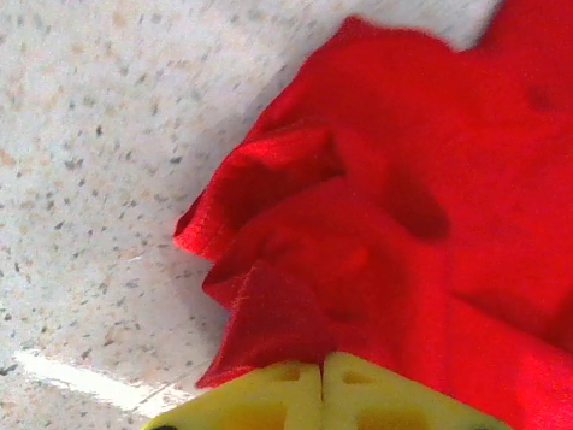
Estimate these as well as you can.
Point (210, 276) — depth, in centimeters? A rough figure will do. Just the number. 17
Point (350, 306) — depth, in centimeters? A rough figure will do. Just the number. 17
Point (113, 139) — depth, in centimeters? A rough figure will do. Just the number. 17
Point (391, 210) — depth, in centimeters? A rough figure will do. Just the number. 19
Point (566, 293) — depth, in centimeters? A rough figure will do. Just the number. 25
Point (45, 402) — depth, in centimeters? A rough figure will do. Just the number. 18
